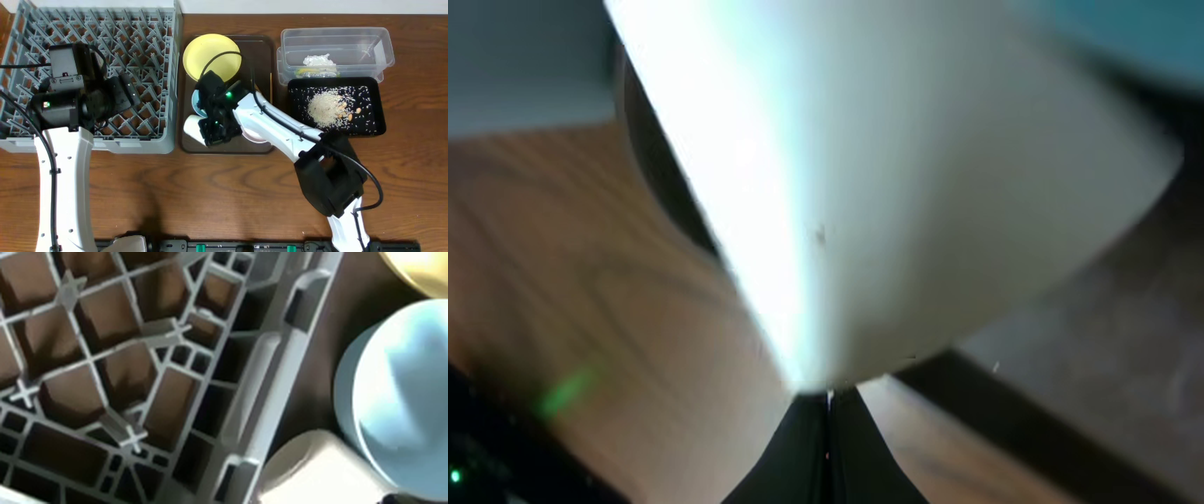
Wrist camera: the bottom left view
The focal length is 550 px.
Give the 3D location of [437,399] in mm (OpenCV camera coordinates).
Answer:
(141, 13, 399)

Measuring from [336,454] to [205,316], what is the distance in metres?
0.109

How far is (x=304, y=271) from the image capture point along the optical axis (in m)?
0.282

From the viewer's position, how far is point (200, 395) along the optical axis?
1.103 ft

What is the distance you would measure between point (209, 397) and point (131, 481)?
6.8 centimetres

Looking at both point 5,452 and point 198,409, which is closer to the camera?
point 5,452

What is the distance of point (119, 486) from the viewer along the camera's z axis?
0.323m

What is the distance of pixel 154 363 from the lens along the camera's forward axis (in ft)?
1.075

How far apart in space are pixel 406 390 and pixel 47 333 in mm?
241

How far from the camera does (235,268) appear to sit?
13.74 inches

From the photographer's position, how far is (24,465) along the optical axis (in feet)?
0.992

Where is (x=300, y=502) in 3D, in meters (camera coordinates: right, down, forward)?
(0.040, 0.068, 0.318)

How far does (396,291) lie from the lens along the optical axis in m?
0.391

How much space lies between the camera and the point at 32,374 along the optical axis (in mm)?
314

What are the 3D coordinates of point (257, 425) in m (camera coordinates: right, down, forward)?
(0.014, 0.022, 0.260)

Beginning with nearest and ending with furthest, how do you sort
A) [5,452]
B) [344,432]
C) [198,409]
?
1. [5,452]
2. [198,409]
3. [344,432]

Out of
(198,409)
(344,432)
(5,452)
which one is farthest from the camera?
(344,432)

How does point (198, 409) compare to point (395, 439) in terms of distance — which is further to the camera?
point (395, 439)

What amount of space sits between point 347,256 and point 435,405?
0.117 meters

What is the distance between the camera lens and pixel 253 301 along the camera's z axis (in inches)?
12.89

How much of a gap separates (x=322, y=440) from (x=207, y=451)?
0.221 feet
